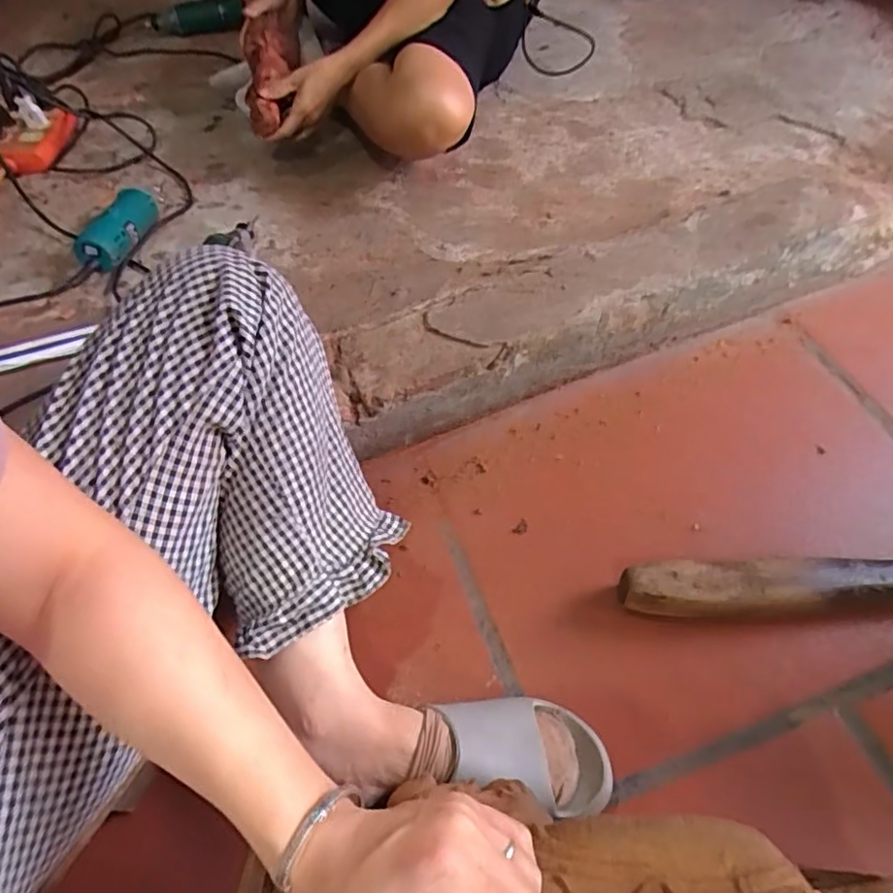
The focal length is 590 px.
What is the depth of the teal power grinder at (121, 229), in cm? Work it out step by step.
Endpoints: (146, 192), (82, 264)
Actual size ≈ 12.7 cm
Size in pixels = √((146 - 82)² + (264 - 192)²) = 96 px
Distance = focal length · actual size / size in pixels = 590 · 12.7 / 96 = 78.1 cm
